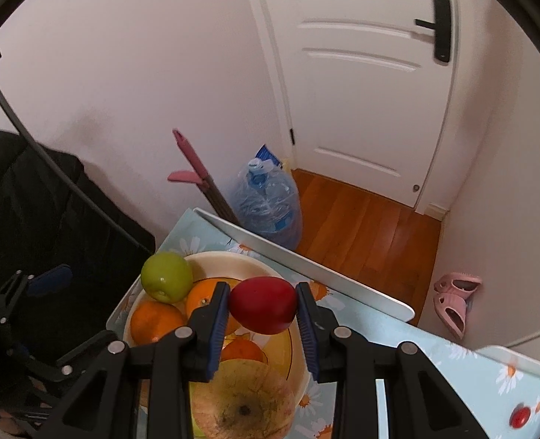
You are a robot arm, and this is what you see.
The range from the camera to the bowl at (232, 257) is 23 centimetres.
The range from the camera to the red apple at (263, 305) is 10 centimetres.
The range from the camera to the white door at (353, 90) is 82 centimetres.
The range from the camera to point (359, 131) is 97 centimetres.
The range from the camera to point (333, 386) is 16 centimetres.
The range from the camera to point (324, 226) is 115 centimetres.
